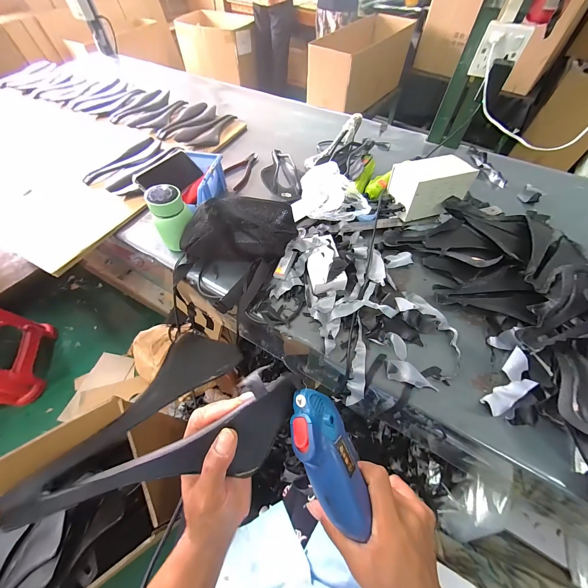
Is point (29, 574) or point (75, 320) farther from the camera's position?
point (75, 320)

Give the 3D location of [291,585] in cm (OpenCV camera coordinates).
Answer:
(-0.4, 39.0, 34.7)

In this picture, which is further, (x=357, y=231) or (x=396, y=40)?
(x=396, y=40)

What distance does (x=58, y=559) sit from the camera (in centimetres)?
55.1

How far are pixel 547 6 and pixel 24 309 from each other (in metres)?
2.346

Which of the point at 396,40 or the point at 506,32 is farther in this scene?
the point at 396,40

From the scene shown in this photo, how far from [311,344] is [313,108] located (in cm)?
92.2

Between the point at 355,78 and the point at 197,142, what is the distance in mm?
1750

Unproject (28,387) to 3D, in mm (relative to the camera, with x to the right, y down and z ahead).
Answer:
(-1234, 435, 1206)

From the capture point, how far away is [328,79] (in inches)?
65.81

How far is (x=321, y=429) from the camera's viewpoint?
21.1cm

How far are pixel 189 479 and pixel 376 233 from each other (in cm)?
54.1

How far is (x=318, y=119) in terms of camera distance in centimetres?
90.7

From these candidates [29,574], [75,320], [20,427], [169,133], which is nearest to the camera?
[29,574]

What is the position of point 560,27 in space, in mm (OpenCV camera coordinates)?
(1554, -1552, 1511)

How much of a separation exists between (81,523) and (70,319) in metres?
1.231

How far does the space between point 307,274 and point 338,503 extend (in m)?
0.376

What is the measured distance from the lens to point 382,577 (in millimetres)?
198

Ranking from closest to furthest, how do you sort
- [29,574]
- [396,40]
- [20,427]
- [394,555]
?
[394,555] → [29,574] → [20,427] → [396,40]

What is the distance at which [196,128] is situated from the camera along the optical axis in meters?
0.838

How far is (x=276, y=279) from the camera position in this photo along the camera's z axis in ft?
1.715

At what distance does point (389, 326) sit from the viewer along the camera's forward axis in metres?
0.466

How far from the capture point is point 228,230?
49.7cm
